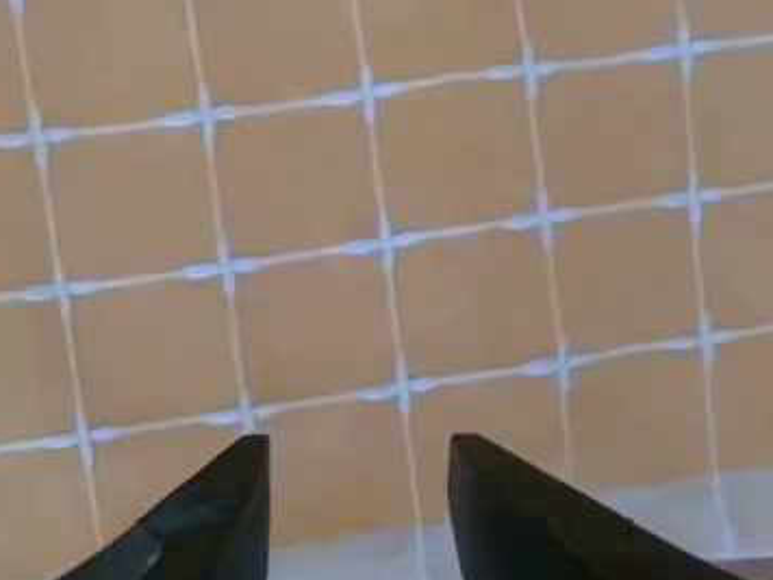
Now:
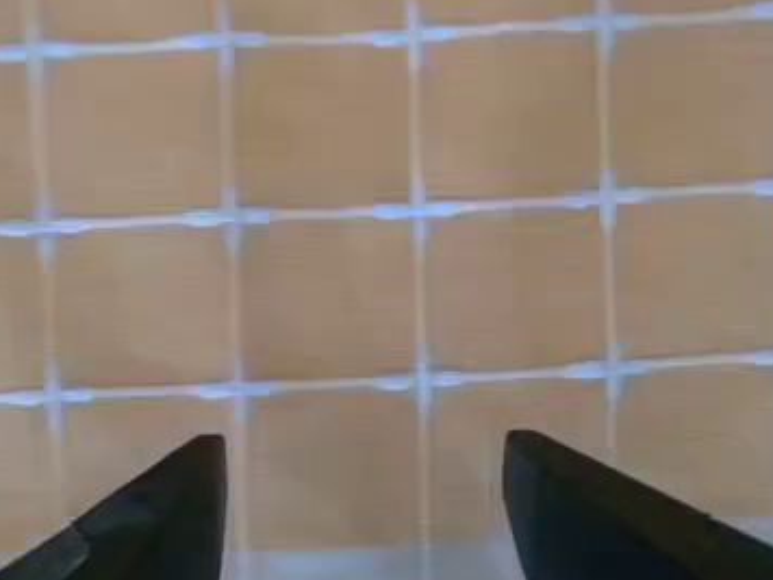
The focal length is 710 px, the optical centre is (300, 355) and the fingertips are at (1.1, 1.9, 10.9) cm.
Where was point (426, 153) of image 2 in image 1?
[388, 194]
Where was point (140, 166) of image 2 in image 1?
[144, 229]
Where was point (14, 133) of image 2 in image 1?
[26, 211]
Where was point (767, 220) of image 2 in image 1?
[675, 228]
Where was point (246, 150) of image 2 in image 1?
[231, 208]
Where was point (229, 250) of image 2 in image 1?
[226, 296]
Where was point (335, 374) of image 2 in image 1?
[327, 391]
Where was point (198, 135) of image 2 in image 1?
[193, 199]
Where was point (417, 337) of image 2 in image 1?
[396, 352]
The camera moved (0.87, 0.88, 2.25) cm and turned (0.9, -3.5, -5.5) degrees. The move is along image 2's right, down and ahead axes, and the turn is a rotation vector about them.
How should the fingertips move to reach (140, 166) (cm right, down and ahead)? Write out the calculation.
Match in image 1: (144, 229)
Lens distortion: small
Without the rotation = (144, 229) rotated by (-0.9, 3.5, 5.5) degrees = (201, 230)
Disparity in y = 230 − 166 = 64 px
Pixels from centre = 230 − 355 = -125 px
Depth = (focal length × move down − pixels from centre × move ahead) ÷ disparity = (710 × 0.88 − (-125) × 2.25) ÷ 64 = (624.8 − (-281.25)) ÷ 64 = 906.05 ÷ 64 = 14.2 cm
Right of the camera = (x − centre x) × depth ÷ focal length = (140 − 300) × 14.2 ÷ 710 = -3.2 cm
Down from the camera = (y − centre y) × depth ÷ focal length = (166 − 355) × 14.2 ÷ 710 = -3.8 cm
From the fingertips = (right, down, depth) − fingertips = (-3.2, -3.8, 14.2) − (1.1, 1.9, 10.9) = (-4.3, -5.7, 3.3) cm
Would the fingertips close on that exact spot? no
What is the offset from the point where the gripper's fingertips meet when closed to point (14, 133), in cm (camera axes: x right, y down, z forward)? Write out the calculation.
Match in image 1: (26, 211)
Lens distortion: small
Without the rotation = (26, 211) rotated by (-0.9, 3.5, 5.5) degrees = (90, 202)
Disparity in x = 90 − 14 = 76 px
Pixels from centre = 90 − 300 = -210 px
Depth = (focal length × move right − pixels from centre × move ahead) ÷ disparity = (710 × 0.87 − (-210) × 2.25) ÷ 76 = (617.7 − (-472.5)) ÷ 76 = 1090.2 ÷ 76 = 14.3 cm
Right of the camera = (x − centre x) × depth ÷ focal length = (14 − 300) × 14.3 ÷ 710 = -5.8 cm
Down from the camera = (y − centre y) × depth ÷ focal length = (133 − 355) × 14.3 ÷ 710 = -4.5 cm
From the fingertips = (right, down, depth) − fingertips = (-5.8, -4.5, 14.3) − (1.1, 1.9, 10.9) = (-6.9, -6.4, 3.4) cm
Would the fingertips close on that exact spot? no
